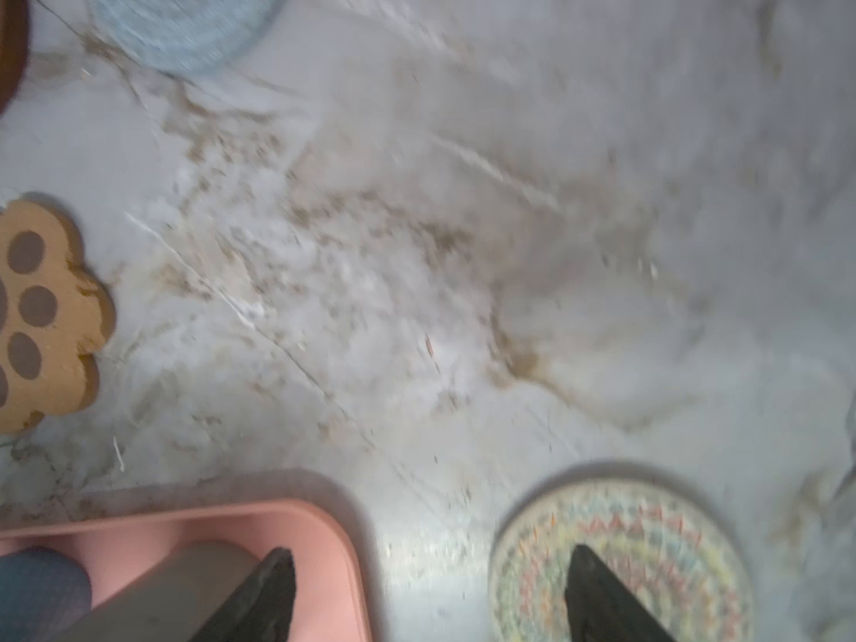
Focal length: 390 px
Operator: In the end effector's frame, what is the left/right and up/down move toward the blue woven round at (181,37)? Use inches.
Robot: left: 4.6 in, up: 4.9 in
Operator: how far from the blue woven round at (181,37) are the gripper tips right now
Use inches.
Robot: 9.1 in
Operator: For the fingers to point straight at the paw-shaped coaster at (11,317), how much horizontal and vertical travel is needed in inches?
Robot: left: 8.7 in, up: 0.3 in
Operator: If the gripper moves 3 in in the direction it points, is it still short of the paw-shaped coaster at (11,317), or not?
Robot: yep
